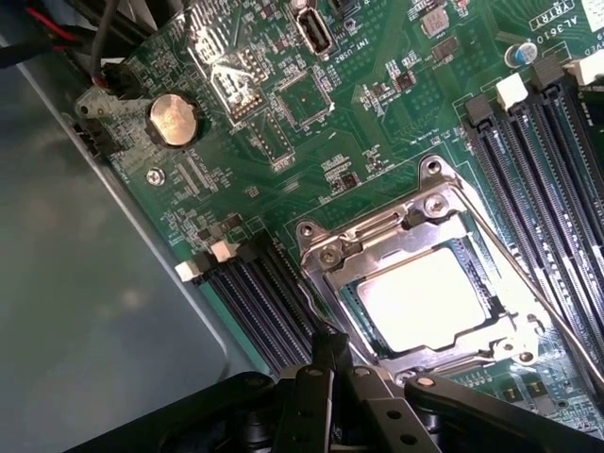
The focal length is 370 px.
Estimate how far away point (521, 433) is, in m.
0.074
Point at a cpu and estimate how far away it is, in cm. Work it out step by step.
Position in the image: (423, 300)
Opposite edges: (377, 327), (469, 281)
Size in the image = √((469 - 377)² + (327 - 281)²) = 103 px
Real size ≈ 4.2 cm
Distance = focal length · real size / size in the image = 370 · 4.2 / 103 = 15.1 cm
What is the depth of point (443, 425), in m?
0.091
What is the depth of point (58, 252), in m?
0.128
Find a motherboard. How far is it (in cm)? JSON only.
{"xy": [311, 180], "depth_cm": 15.1}
